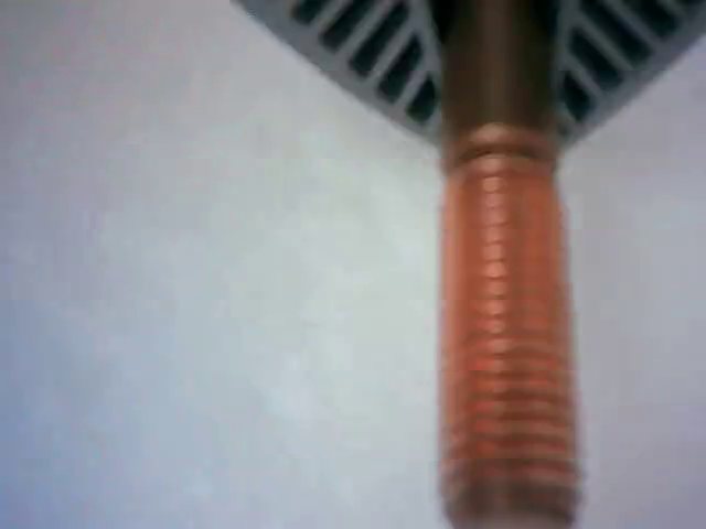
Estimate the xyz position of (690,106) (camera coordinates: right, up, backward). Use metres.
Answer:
(0.076, 0.033, -0.110)

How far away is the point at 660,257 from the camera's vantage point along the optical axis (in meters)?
0.12

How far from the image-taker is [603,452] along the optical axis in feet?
0.49

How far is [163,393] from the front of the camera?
0.15 metres

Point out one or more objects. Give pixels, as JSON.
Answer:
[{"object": "bolt", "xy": [507, 332]}]

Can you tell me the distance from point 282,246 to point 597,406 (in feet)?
0.33

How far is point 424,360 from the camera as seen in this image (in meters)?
0.14

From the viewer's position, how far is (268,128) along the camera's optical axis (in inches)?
4.70

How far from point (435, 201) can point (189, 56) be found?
6.6 cm

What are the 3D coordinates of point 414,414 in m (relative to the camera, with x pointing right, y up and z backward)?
(0.022, -0.047, -0.150)

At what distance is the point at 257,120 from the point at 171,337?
6.9 cm

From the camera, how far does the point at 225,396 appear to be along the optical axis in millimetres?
154

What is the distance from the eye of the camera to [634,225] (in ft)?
0.40

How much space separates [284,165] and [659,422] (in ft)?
0.42

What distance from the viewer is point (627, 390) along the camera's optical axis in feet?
0.46

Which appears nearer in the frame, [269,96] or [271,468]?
[269,96]

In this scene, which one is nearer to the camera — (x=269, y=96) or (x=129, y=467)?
(x=269, y=96)
